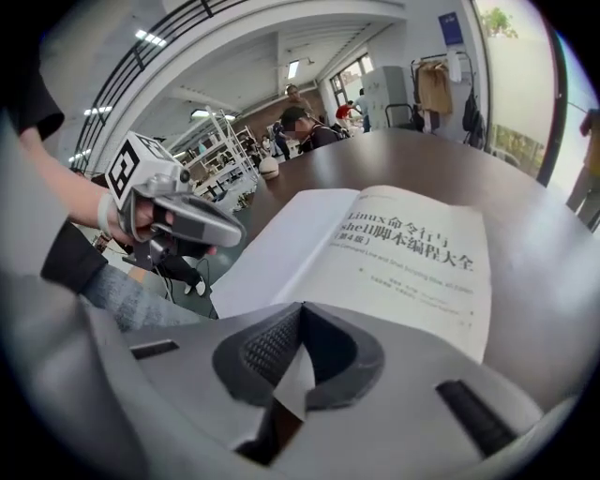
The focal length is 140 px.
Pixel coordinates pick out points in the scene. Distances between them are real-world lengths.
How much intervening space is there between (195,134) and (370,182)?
3248 millimetres

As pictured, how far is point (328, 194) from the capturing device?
28.9cm

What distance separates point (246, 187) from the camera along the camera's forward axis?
240.9cm

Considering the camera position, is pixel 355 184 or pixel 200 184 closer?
pixel 355 184

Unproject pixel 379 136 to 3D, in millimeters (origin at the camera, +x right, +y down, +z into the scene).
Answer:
(364, -465, 538)

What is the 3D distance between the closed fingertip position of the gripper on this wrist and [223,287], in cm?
16.4

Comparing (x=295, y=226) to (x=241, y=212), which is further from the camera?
(x=241, y=212)

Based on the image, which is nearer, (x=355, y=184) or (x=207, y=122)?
(x=355, y=184)

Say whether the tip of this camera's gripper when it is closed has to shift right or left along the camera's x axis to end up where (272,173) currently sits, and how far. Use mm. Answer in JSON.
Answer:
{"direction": "left", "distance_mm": 109}

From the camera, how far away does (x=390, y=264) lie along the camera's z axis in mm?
113

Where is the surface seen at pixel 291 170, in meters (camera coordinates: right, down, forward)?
(-0.043, -0.256, 0.528)

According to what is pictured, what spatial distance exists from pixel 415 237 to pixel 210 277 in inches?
76.24

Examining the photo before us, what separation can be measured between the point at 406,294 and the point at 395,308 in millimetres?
15

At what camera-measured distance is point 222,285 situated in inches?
8.38

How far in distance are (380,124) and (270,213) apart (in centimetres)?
363.4

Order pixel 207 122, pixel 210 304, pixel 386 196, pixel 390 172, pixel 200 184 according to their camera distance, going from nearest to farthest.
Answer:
1. pixel 386 196
2. pixel 390 172
3. pixel 210 304
4. pixel 207 122
5. pixel 200 184

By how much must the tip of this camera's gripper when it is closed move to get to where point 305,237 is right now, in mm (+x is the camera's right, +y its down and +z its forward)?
(12, -49, 118)

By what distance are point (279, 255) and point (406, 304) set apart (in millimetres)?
176

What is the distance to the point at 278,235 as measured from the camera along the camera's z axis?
25.6 centimetres

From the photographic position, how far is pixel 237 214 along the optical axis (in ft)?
8.399

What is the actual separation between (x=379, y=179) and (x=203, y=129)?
126.45 inches

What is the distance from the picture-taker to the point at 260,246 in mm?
257

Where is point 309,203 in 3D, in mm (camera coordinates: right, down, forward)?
(17, -65, 290)

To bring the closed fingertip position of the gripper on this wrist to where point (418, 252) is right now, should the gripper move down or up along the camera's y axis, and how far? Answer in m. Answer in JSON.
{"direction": "up", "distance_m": 0.036}

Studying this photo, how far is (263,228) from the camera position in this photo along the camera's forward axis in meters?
0.300

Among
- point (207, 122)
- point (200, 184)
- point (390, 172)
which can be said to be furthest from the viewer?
point (200, 184)

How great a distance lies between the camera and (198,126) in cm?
151.2
